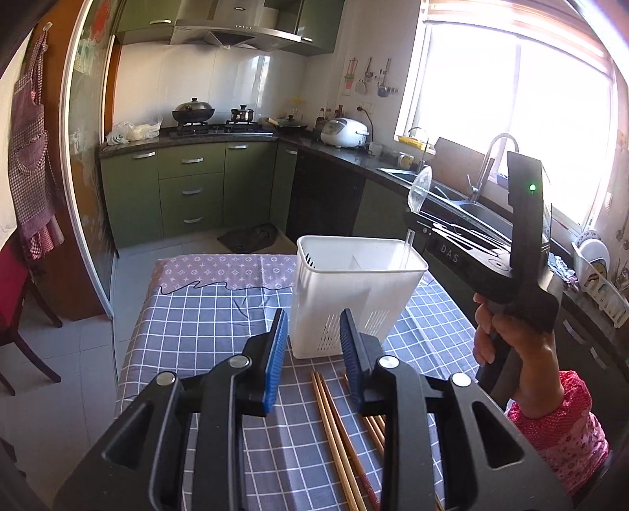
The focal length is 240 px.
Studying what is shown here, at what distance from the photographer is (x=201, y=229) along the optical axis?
65.94 inches

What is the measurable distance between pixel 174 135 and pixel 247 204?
778mm

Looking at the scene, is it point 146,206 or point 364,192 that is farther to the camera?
point 146,206

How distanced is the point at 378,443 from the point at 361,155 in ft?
4.752

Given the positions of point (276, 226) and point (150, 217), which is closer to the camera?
point (150, 217)

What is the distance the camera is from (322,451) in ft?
0.666

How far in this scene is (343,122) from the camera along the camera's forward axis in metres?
1.438

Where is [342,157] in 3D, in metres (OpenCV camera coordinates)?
(0.156, -0.527, 1.191)

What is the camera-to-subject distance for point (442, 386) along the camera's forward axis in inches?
2.51

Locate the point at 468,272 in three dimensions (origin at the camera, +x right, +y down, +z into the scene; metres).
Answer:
(0.103, 0.010, 0.137)

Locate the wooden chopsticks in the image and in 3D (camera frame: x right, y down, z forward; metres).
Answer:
(329,421), at (0.020, 0.189, 0.233)

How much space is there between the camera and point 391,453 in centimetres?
4.2

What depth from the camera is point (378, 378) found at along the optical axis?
0.231 ft

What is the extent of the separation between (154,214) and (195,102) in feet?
2.730

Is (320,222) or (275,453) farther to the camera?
(320,222)

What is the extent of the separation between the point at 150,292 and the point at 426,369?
471mm

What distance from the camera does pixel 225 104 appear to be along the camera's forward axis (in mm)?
1653

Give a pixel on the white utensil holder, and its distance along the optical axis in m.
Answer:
[346, 299], 0.245 m

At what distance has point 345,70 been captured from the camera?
156.2cm

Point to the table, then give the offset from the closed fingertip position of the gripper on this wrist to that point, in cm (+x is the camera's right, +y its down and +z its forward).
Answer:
[205,315], offset (-16.3, 5.3, 20.6)
